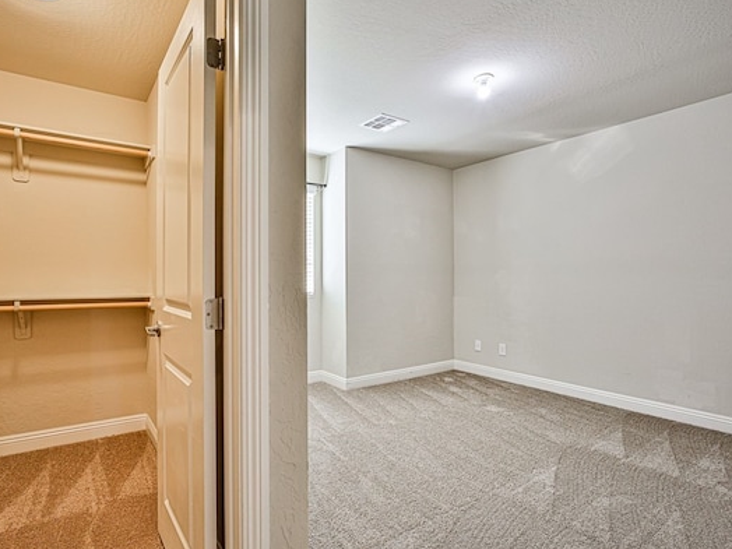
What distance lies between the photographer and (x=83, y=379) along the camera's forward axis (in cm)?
266

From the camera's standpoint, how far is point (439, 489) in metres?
2.17

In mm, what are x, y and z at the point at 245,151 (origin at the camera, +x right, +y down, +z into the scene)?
(-318, -322, 1065)

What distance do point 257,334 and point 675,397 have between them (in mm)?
3539

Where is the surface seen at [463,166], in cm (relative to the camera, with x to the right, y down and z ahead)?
(110, -124, 488)

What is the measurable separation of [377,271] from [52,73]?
303 centimetres

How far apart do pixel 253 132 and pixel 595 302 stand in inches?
142

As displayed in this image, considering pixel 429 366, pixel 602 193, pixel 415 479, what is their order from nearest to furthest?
pixel 415 479 → pixel 602 193 → pixel 429 366

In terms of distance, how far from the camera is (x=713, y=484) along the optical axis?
2.31 m

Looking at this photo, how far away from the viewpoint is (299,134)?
1.14 m

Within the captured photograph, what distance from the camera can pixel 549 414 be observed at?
3395 millimetres

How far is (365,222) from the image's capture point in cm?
422

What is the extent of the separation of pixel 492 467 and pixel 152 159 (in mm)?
2830

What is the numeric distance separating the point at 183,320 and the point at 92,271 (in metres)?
1.85

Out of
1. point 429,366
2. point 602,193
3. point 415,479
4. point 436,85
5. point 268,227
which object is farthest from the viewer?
point 429,366

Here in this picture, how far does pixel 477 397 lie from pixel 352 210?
2122 millimetres

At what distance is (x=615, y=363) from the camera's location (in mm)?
3639

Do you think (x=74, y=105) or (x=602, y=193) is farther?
(x=602, y=193)

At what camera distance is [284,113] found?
1112 millimetres

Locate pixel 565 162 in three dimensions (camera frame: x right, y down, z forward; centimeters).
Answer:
(183, -103, 398)

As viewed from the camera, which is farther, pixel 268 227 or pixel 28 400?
pixel 28 400

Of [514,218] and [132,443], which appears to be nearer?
[132,443]

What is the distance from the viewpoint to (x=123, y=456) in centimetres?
243
